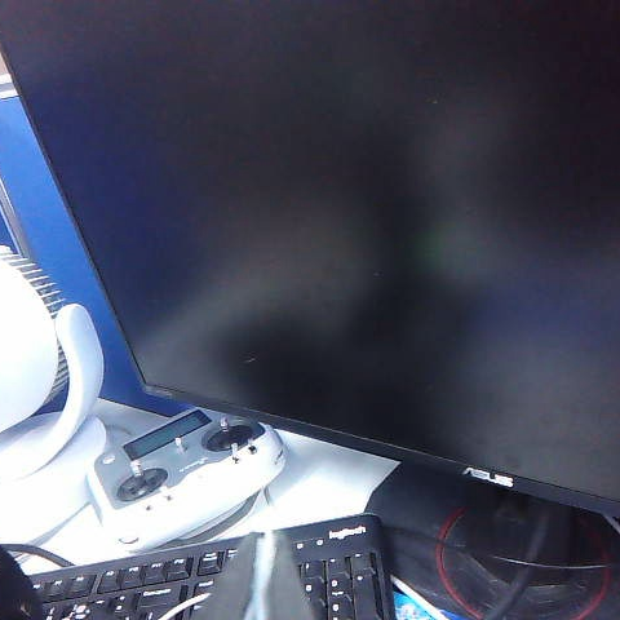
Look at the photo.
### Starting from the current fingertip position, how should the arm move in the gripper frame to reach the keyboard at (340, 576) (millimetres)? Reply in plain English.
Roughly 21 mm right, 314 mm down and 205 mm forward.

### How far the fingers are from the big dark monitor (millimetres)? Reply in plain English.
It measures 211 mm.

